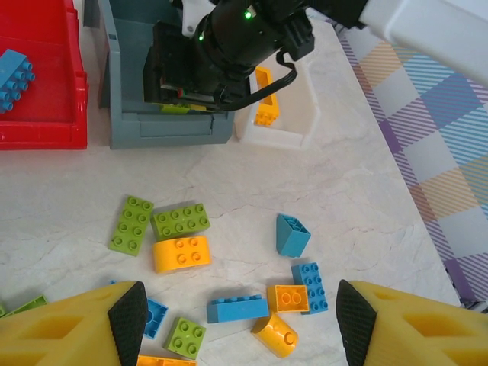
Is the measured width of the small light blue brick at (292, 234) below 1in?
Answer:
no
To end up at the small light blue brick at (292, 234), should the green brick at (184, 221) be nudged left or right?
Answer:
right
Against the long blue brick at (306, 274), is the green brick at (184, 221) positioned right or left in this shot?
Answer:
left
